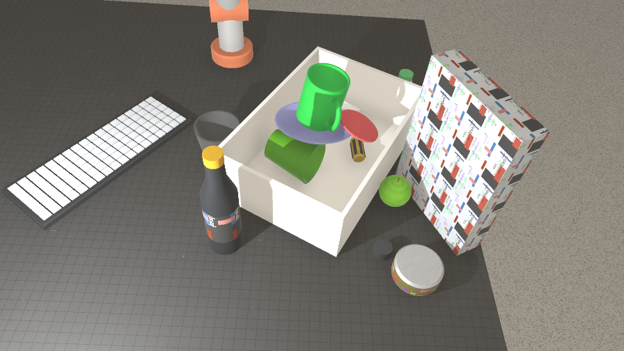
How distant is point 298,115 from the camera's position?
0.910 meters

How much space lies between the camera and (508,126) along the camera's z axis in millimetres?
641

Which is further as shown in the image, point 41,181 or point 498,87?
point 41,181

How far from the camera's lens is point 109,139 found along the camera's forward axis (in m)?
0.959

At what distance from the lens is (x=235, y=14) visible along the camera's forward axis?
1060mm

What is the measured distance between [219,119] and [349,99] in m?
0.312

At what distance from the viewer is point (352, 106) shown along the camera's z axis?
1.090m

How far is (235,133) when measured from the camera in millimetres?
848

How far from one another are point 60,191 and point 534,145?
0.810 meters

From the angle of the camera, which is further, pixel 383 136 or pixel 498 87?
pixel 383 136

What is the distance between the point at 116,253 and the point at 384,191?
491 mm

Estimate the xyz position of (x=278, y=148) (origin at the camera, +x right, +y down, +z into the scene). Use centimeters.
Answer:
(-6.3, -5.1, 89.5)

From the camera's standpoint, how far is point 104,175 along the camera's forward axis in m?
0.898

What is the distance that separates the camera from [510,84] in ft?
8.156

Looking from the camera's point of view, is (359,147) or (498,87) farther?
(359,147)

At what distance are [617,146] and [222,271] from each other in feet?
7.110

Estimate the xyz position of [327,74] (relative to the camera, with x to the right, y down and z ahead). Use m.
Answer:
(0.030, -0.193, 0.901)
